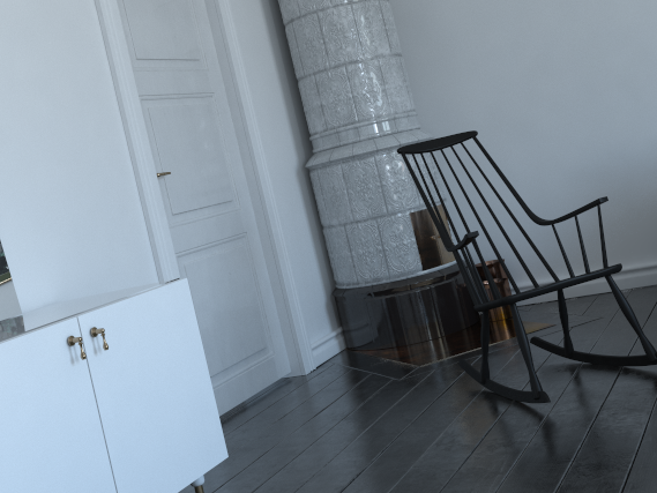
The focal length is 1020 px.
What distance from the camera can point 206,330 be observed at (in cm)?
459

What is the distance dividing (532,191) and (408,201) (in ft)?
2.57

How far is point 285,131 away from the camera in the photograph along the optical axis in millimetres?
5568

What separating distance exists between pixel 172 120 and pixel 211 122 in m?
0.35

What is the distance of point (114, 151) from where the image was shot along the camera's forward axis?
4097 millimetres

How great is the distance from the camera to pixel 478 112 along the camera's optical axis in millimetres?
5742

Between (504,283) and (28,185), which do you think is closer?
(28,185)

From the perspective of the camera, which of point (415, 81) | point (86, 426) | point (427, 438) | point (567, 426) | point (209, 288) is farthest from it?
point (415, 81)

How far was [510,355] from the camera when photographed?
4.61 metres

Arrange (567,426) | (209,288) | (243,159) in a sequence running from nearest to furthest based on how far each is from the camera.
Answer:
1. (567,426)
2. (209,288)
3. (243,159)

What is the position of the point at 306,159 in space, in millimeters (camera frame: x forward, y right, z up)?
(5744, -125, 492)

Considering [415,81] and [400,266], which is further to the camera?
[415,81]

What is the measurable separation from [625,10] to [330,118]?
1633 mm

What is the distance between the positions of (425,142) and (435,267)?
3.89 feet

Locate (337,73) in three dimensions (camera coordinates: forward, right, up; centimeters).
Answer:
(537, 5, 92)

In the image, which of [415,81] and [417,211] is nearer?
[417,211]

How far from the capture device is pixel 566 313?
4.15 metres

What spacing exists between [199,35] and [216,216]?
3.06ft

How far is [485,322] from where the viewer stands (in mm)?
4000

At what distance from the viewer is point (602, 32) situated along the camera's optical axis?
5412 mm

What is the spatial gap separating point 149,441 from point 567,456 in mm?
1228

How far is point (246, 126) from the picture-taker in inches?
202

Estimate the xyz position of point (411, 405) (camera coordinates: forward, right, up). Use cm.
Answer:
(410, 32, -62)
